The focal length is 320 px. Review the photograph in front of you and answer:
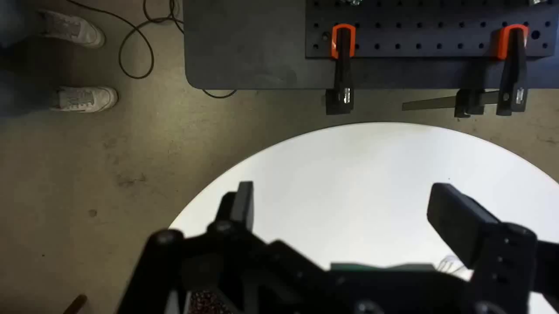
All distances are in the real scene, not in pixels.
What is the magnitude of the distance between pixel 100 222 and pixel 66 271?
34.0 cm

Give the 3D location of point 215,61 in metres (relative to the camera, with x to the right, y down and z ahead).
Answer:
(-0.100, -0.147, 0.483)

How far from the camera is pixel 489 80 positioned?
0.45 meters

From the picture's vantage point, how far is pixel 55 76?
151.7 centimetres

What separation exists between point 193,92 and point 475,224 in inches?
60.26

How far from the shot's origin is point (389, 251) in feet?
1.84

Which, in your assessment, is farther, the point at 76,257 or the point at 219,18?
the point at 76,257

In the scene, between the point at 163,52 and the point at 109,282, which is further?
the point at 109,282

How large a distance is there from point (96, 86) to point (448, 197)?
1.72 meters

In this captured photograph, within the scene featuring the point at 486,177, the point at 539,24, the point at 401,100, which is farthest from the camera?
the point at 401,100

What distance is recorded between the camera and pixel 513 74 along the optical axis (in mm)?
390

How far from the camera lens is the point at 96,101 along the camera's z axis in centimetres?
141.2

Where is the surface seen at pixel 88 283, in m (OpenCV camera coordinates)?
(-1.018, 0.660, 1.693)

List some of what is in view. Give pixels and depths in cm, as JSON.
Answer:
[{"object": "towel", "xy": [450, 263], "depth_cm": 56.1}]

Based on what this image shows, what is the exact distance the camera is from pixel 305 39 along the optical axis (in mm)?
454

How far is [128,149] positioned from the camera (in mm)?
1590

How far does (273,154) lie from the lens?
1.838ft

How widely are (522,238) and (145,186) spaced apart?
5.560 feet
